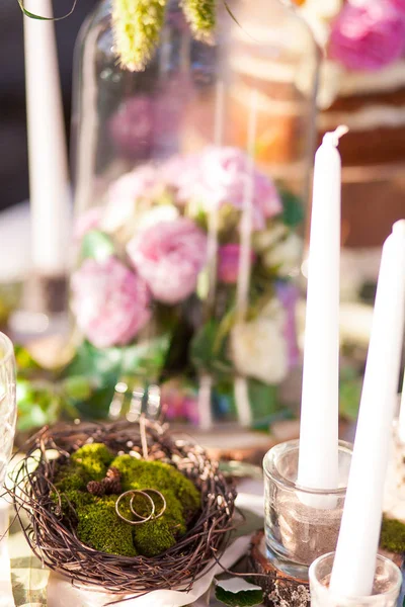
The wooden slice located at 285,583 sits 62.2 cm from the camera.
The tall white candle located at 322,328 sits 57.7 cm from the camera.
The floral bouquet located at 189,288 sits 88.6 cm from the camera.
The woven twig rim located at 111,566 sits 59.6 cm from the camera.
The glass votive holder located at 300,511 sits 60.1 cm from the camera.
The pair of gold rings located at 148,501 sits 63.9 cm from the camera.
